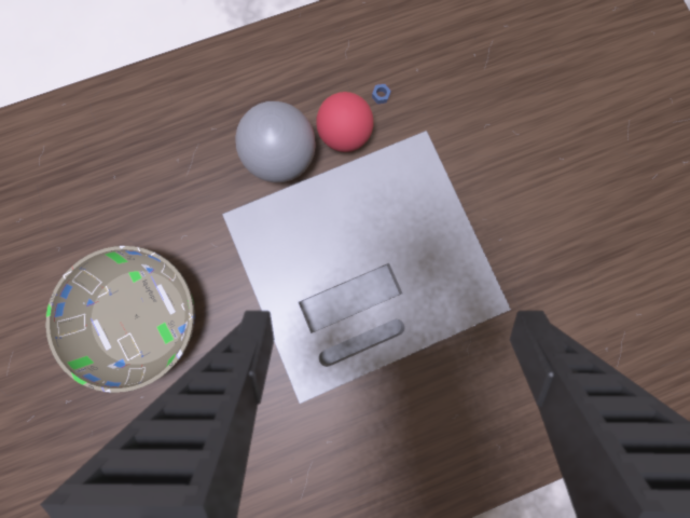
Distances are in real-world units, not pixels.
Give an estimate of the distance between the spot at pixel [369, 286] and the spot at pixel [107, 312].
19.5 cm

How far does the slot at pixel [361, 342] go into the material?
1.5 cm

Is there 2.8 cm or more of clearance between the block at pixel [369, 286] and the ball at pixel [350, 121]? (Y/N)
N

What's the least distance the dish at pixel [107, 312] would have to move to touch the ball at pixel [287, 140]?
8.4 cm

